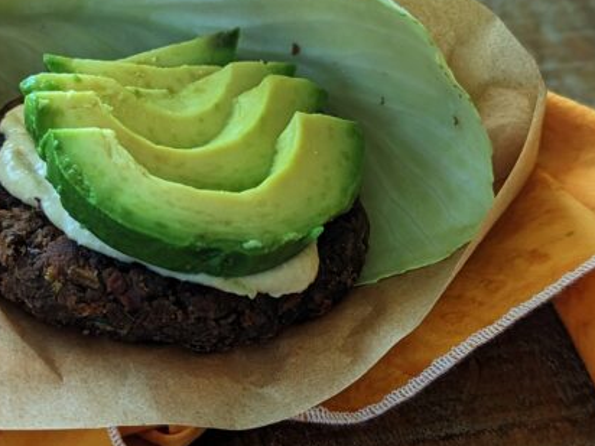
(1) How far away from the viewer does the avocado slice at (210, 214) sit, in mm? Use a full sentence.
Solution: From where the picture was taken, the avocado slice at (210, 214) is about 344 mm away.
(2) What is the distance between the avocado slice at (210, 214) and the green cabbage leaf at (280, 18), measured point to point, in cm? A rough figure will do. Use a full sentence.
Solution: From the avocado slice at (210, 214) to the green cabbage leaf at (280, 18) it is 8 cm.
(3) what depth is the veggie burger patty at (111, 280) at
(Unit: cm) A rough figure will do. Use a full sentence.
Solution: The camera sees the veggie burger patty at (111, 280) at a depth of 35 cm.
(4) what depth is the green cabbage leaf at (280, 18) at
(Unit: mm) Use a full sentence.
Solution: Relative to the camera, the green cabbage leaf at (280, 18) sits at a depth of 401 mm.
